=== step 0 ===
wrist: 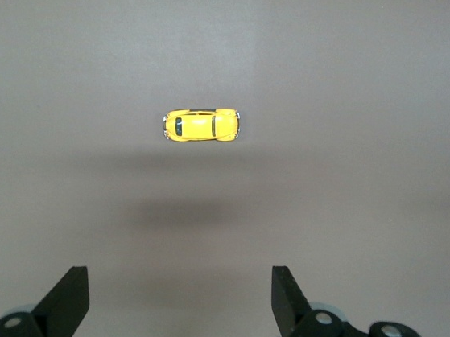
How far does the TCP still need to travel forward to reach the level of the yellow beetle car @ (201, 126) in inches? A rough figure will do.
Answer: 11 in
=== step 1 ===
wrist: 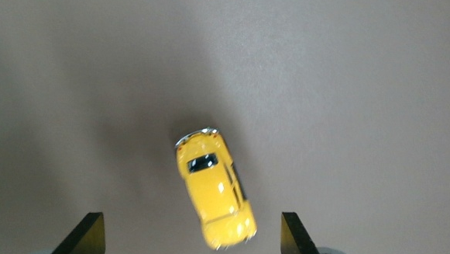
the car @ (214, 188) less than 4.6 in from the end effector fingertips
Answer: yes
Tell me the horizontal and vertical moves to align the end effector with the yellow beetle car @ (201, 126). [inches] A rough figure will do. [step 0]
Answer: 0 in right / 3 in up
